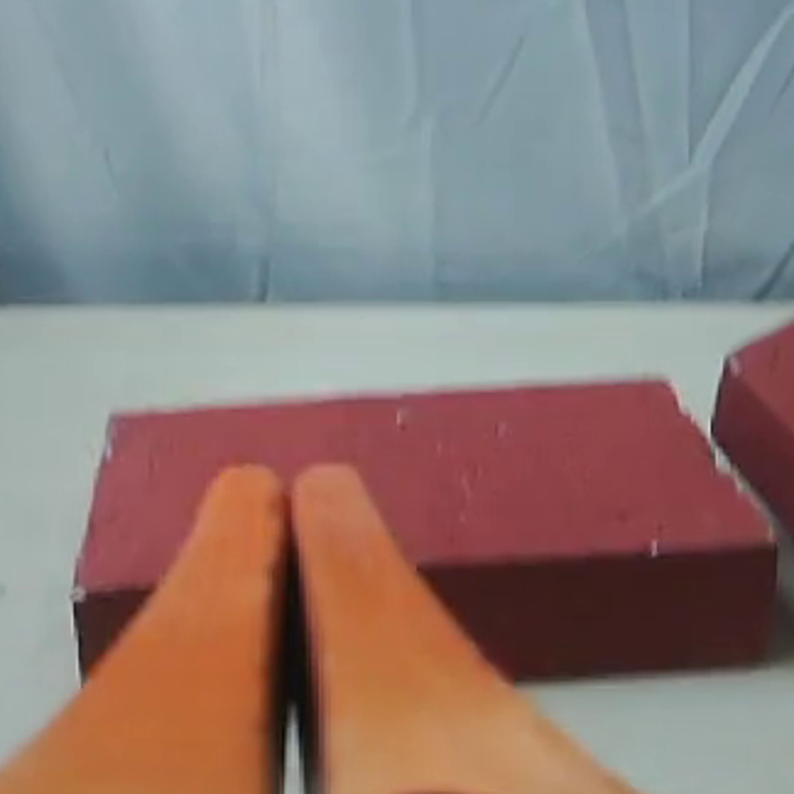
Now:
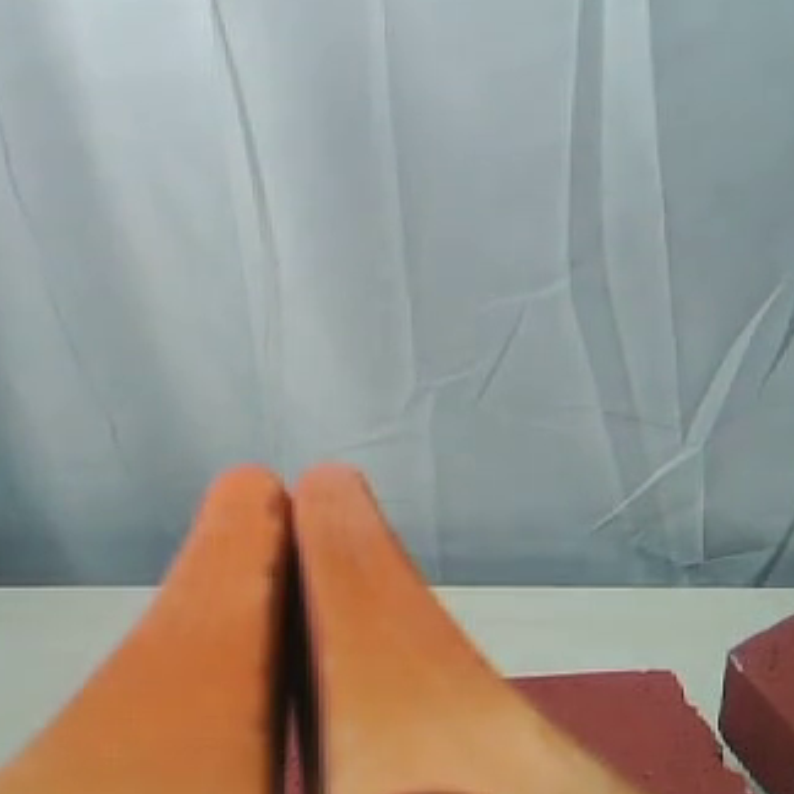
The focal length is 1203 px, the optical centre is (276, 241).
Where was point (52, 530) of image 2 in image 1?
[50, 253]
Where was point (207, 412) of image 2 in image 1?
[202, 135]
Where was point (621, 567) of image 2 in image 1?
[618, 284]
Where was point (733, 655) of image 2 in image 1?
[731, 359]
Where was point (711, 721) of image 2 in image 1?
[704, 426]
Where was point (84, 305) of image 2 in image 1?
[71, 23]
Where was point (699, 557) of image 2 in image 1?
[697, 277]
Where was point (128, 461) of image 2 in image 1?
[123, 185]
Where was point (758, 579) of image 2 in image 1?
[755, 294]
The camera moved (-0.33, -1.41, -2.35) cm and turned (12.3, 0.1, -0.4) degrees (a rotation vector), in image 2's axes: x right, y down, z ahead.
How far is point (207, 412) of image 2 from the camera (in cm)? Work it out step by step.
Same point in image 1: (202, 135)
Lens distortion: small
With the camera's turn undone = (202, 135) rotated by (-12.3, -0.1, 0.4) degrees = (199, 394)
Parallax in y = 394 - 412 = -18 px
Pixels from centre = 394 - 241 = 153 px
Depth = (focal length * move down - pixels from centre * move ahead) / parallax = (1203 * (-1.41) - 153 * (-2.35)) / (-18) = (-1696.23 - (-359.55)) / (-18) = -1336.68 / (-18) = 74.3 cm
